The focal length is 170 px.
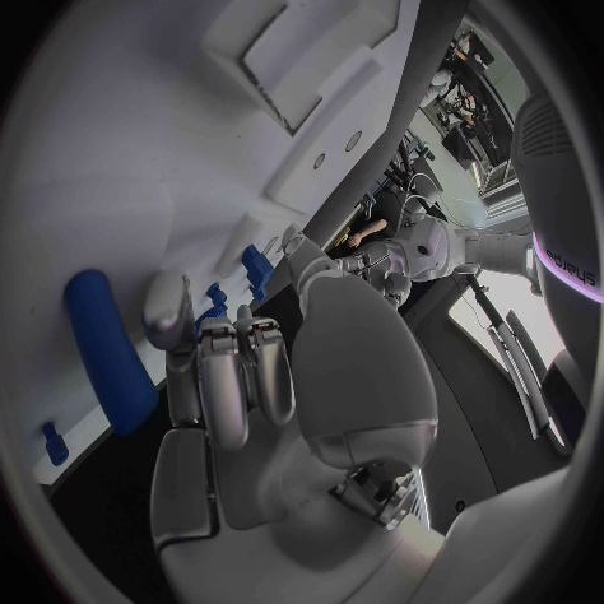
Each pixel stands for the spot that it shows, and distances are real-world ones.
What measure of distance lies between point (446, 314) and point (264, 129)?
270.9 cm

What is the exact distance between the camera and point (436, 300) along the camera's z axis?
7.352ft

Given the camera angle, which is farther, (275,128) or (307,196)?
(307,196)

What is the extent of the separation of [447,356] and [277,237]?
2213 mm

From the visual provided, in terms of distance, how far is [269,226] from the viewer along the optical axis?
0.479 feet

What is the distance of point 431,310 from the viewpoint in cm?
222.9

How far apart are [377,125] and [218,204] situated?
0.582 ft

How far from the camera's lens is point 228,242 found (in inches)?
4.50

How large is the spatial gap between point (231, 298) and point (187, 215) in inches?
5.87

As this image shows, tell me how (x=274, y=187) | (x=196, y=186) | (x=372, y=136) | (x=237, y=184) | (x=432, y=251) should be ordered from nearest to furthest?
(x=196, y=186) → (x=237, y=184) → (x=274, y=187) → (x=372, y=136) → (x=432, y=251)

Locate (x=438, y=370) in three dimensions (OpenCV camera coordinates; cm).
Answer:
(154.2, 61.5, 152.2)

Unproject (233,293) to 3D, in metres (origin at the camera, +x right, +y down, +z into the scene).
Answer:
(-0.083, -0.008, 0.199)

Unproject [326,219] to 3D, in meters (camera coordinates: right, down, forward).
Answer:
(0.059, -0.155, 0.386)

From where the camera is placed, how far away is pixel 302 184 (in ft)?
0.419

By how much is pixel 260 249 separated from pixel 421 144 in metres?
1.548

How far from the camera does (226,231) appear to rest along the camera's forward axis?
0.101m

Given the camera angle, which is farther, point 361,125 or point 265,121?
point 361,125

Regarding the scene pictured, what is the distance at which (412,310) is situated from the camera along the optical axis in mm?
2732

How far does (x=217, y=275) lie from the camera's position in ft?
0.439

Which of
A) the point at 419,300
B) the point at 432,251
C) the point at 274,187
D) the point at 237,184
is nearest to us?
the point at 237,184

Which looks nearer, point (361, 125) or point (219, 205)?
point (219, 205)

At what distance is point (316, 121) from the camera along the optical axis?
3.38 inches
